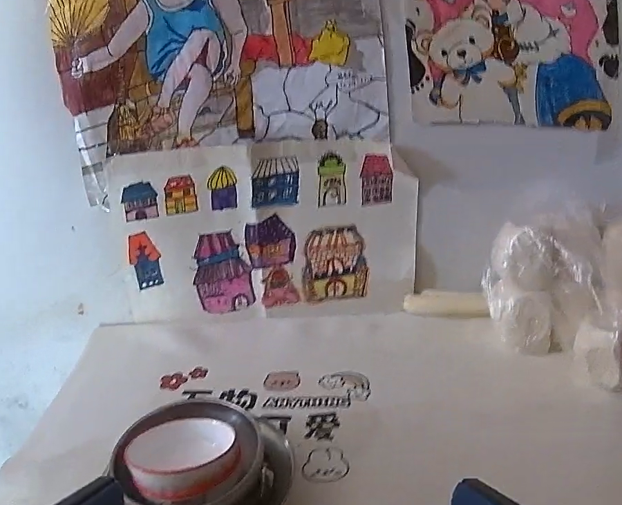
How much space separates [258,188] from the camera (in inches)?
23.71

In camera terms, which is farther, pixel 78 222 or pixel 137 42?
pixel 78 222

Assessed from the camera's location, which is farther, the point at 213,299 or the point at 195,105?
the point at 213,299

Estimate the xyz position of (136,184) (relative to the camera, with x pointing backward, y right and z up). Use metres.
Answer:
(-0.605, -0.211, 0.089)

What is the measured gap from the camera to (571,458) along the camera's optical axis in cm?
39.0

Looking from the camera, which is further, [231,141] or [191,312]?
[191,312]

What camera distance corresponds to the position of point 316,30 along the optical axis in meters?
0.530

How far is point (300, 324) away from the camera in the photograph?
0.641 metres

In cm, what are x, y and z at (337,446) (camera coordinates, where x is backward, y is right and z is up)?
(-44.3, 2.5, -17.6)

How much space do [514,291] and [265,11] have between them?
40.7 centimetres

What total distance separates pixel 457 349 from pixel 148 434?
0.352 metres

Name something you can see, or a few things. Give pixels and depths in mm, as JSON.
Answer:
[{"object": "white cloth", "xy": [489, 432], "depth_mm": 436}]

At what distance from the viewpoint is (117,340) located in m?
0.645

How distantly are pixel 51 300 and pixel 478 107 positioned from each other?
622 mm

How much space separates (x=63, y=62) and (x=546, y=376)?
0.655m

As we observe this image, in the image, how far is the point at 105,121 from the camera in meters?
0.570

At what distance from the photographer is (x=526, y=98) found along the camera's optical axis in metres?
0.546

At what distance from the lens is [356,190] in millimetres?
601
